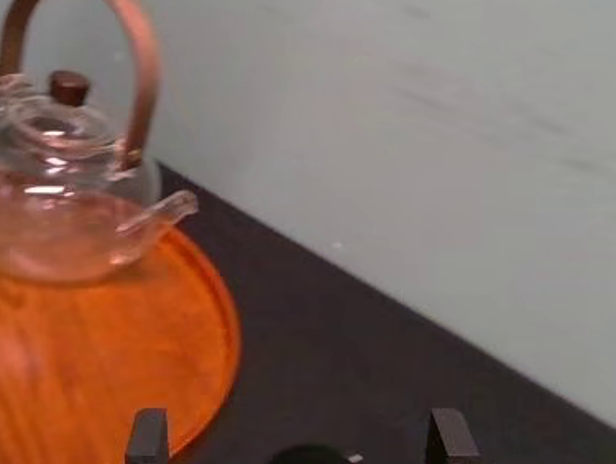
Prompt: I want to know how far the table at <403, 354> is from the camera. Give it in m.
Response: 0.489

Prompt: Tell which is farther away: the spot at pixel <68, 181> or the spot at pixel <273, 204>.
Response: spot at pixel <273, 204>

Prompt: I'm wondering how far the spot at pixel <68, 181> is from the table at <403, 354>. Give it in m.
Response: 0.269

